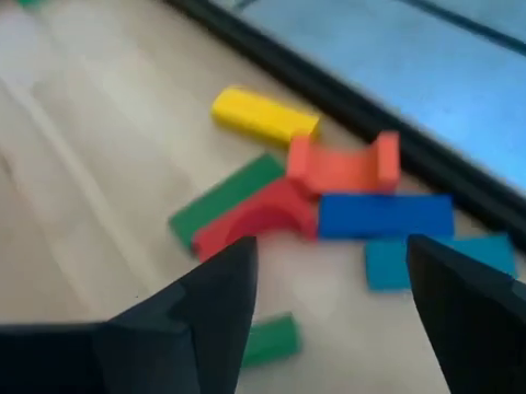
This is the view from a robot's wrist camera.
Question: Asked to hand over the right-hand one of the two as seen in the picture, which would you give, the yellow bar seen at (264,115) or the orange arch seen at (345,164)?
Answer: the orange arch

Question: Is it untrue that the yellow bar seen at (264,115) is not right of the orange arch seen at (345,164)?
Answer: no

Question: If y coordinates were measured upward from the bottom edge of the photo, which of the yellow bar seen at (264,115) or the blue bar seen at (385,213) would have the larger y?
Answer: the yellow bar

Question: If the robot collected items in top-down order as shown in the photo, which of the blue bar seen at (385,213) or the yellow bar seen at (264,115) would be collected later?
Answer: the blue bar

